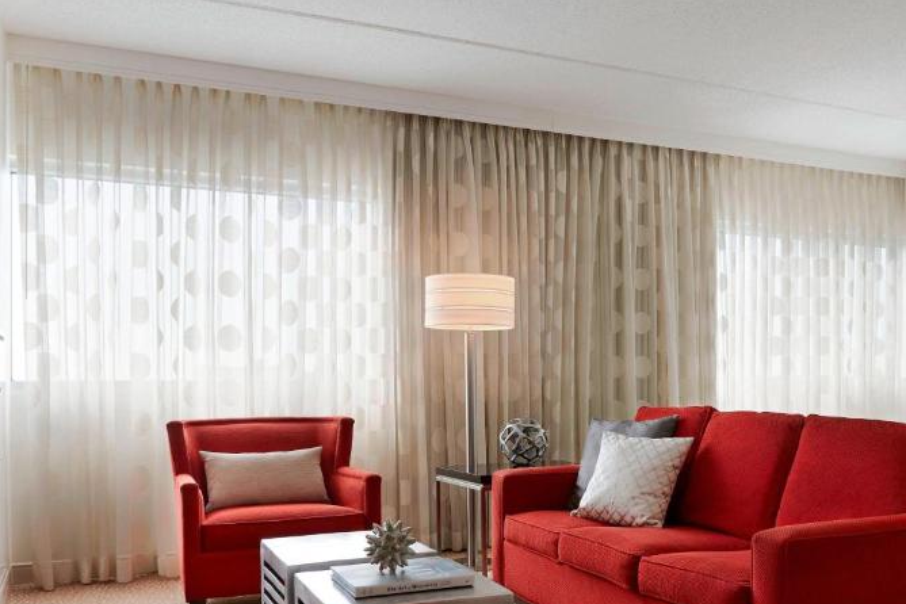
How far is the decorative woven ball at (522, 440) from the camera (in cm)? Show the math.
Endpoints: (497, 442), (548, 442)
True size ≈ 26.0 cm
Size in pixels = 548 − 497 = 51 px
Focal length ≈ 900 px
Distance = focal length × true size ÷ size in pixels = 900 × 26.0 ÷ 51 = 458.8 cm
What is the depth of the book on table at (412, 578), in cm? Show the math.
Endpoints: (333, 584), (472, 570)
True size ≈ 36.7 cm
Size in pixels = √((472 − 333)² + (584 − 570)²) = 140 px
Distance = focal length × true size ÷ size in pixels = 900 × 36.7 ÷ 140 = 235.9 cm
